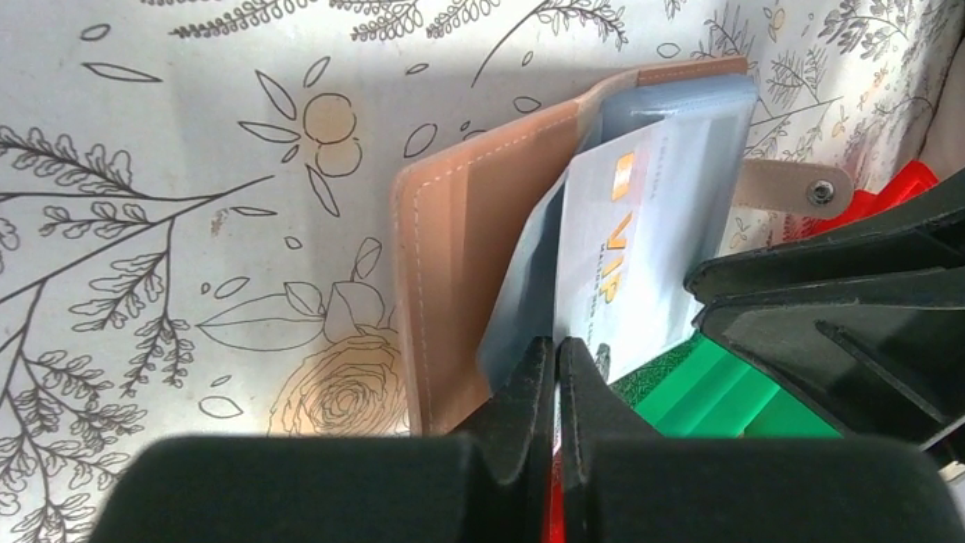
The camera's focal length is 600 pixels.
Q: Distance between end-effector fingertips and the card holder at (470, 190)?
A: Looks like 5 cm.
